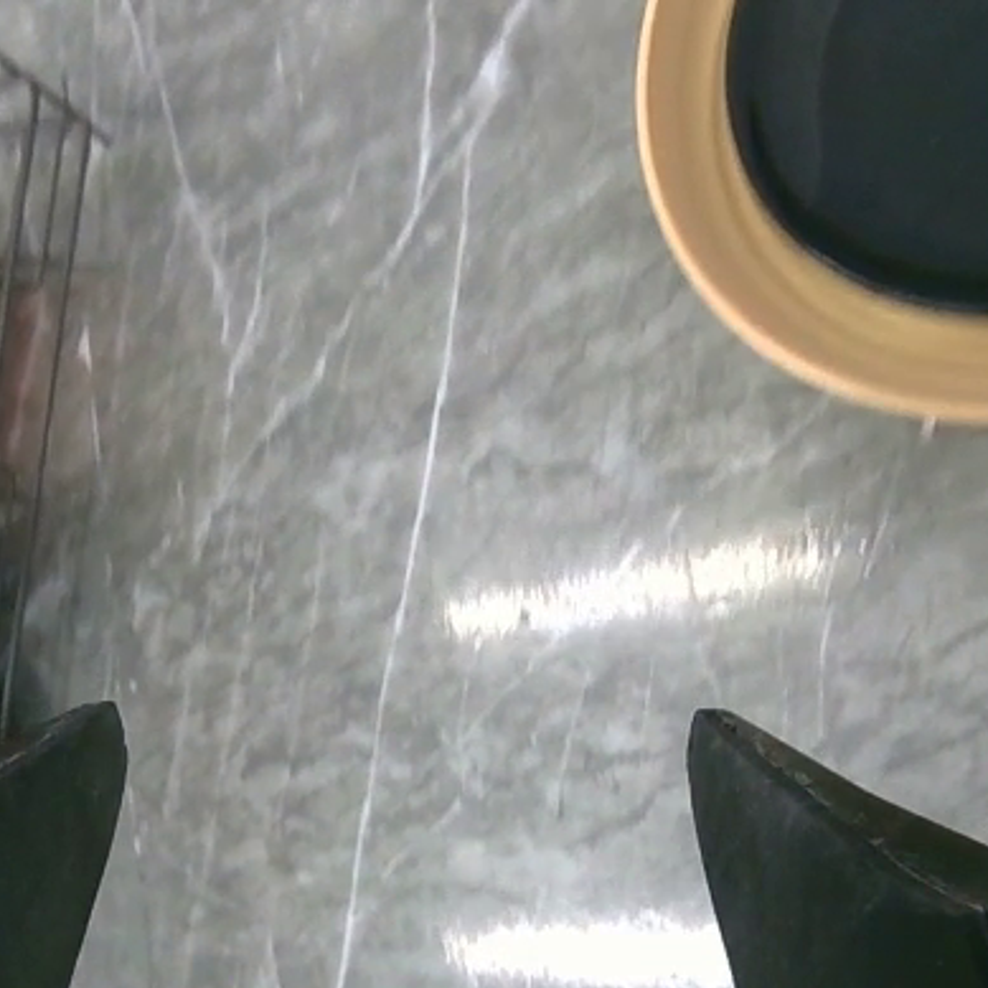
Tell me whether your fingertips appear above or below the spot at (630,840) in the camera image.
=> Above.
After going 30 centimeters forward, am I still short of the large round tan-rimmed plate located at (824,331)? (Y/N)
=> N.
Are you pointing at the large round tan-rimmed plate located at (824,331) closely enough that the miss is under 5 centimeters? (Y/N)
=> N.
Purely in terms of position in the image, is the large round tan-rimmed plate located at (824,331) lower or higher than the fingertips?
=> Higher.
